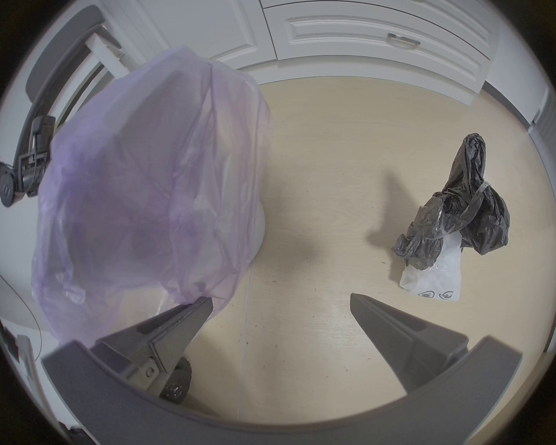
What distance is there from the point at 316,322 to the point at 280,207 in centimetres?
19.8

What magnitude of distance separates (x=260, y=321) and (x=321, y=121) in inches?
17.03

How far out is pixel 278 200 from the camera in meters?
0.274

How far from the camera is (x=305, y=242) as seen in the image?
9.45 inches

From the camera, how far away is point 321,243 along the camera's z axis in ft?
0.765

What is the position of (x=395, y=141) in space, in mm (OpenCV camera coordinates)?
(256, -178, 249)

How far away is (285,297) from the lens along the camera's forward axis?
0.221 metres

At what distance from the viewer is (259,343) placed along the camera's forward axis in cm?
20.3

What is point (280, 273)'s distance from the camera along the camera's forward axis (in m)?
0.234

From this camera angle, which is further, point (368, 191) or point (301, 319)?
point (368, 191)

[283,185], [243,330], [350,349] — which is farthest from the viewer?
[283,185]

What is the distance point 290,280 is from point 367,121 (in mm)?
386

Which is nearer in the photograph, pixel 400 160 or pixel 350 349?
pixel 350 349

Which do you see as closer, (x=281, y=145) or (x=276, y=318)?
(x=276, y=318)

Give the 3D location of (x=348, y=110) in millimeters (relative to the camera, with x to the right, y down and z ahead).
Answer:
(180, -286, 303)

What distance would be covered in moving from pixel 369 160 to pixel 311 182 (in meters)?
0.128

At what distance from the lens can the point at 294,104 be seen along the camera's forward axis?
35.2cm

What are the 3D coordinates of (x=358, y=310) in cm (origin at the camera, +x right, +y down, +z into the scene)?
(5.1, 5.6, 8.0)

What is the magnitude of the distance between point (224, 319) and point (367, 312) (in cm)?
24.5

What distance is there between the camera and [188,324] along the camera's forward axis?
0.204ft

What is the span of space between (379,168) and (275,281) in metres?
0.279

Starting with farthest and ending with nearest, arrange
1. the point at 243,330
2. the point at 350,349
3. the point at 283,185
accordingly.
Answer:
the point at 283,185
the point at 243,330
the point at 350,349

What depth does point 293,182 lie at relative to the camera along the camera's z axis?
0.910 ft
